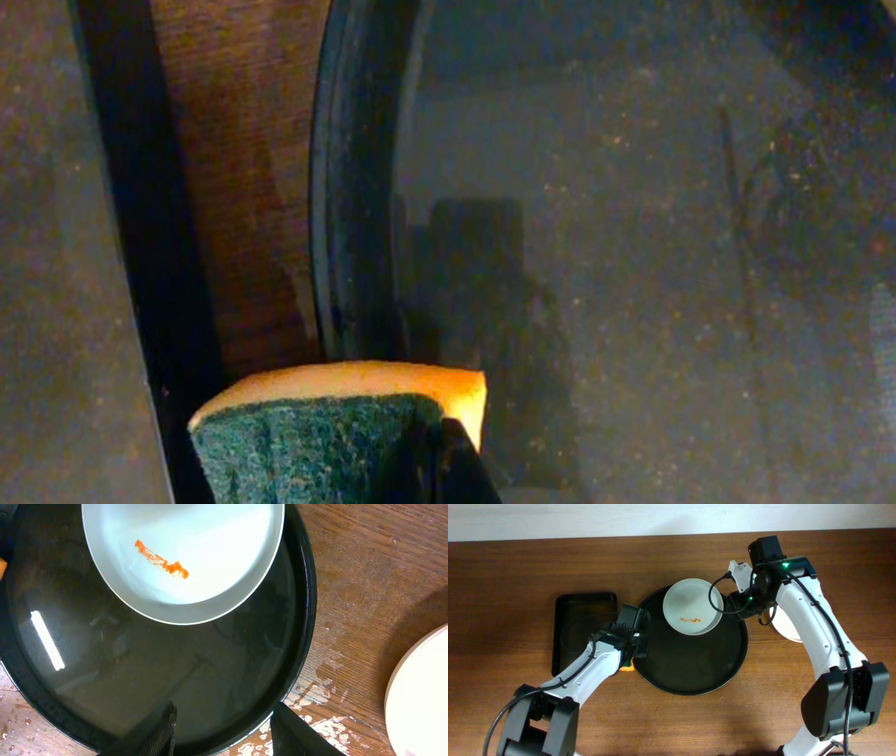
> Estimate, in the real 3D scene, the distance from the yellow-and-green sponge located at (320, 447) to point (207, 345).
4.8 cm
> How far away does point (569, 35) sit from the point where this was shot?
13.0 cm
> How much distance separates the camera from the yellow-and-green sponge located at (320, 447)?
10.0 cm
> What's the camera's distance to point (391, 245)?
13.1 cm
> Report the point-to-point distance between point (51, 248) and point (569, 35).
13.8 cm
